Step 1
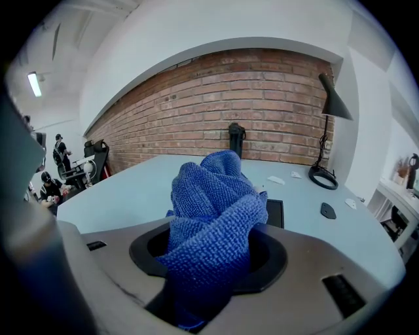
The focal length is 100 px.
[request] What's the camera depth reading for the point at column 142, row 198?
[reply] 283 millimetres.
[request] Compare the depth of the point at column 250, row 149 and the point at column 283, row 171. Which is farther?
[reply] The point at column 250, row 149.
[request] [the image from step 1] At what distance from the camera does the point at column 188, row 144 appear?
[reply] 712 millimetres.
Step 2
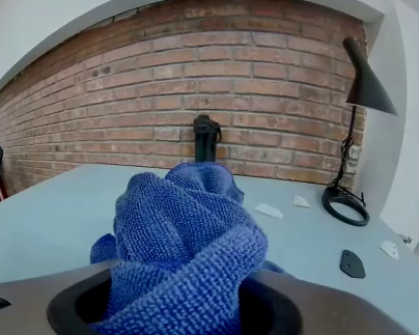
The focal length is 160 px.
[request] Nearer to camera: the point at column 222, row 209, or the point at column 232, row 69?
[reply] The point at column 222, row 209.
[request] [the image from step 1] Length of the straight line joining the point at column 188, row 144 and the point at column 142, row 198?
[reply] 510 millimetres.
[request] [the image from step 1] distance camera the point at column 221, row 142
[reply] 623 millimetres.
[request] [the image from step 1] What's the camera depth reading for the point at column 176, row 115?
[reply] 662 millimetres.
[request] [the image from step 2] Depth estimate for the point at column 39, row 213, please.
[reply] 249 millimetres.
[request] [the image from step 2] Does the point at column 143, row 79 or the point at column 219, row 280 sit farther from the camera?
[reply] The point at column 143, row 79.
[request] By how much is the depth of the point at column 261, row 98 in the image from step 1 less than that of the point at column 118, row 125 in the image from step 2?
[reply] 159 millimetres.
